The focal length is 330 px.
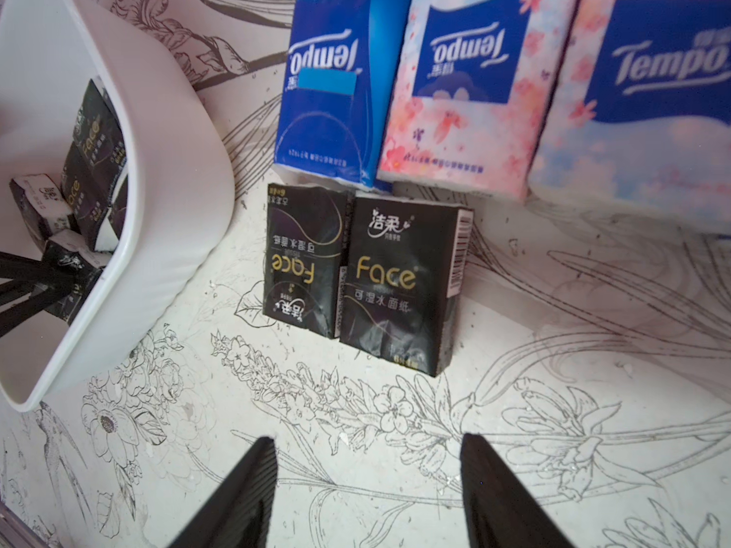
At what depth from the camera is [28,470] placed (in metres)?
0.423

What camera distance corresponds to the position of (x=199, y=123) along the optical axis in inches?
7.15

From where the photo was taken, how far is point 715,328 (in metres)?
0.106

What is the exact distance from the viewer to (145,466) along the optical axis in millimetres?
286

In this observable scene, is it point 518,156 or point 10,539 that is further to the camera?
point 10,539

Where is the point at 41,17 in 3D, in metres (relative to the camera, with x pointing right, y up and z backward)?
(-0.191, 0.141, -0.194)

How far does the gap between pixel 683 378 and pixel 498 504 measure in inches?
3.51

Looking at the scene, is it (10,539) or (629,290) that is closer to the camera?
(629,290)

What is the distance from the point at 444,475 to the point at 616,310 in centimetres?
10.0

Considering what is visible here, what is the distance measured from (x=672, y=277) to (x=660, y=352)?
0.024 m

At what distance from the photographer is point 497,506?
0.072 meters

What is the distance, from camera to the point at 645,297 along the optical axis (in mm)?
114

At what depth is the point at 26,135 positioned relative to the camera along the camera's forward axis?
0.245m

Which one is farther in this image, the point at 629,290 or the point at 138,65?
the point at 138,65

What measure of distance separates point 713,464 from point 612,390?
0.110ft

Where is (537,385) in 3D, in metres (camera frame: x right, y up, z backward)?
(0.069, -0.042, -0.134)

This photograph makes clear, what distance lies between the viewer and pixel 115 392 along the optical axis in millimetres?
299

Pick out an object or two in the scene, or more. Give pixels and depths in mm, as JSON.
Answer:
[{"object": "storage box", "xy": [159, 206], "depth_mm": 151}]
